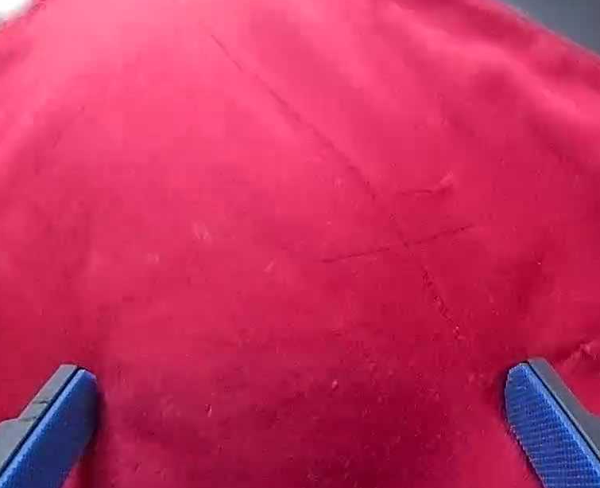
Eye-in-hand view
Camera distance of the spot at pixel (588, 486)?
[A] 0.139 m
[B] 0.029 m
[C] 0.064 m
C

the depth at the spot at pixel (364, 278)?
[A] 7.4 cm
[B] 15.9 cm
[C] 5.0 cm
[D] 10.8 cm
D

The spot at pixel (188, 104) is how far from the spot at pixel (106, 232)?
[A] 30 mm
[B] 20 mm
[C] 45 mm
C

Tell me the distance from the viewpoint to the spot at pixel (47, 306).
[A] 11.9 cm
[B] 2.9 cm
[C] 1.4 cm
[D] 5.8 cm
A

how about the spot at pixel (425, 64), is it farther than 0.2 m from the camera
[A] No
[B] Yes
A

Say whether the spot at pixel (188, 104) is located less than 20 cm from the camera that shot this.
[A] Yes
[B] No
A

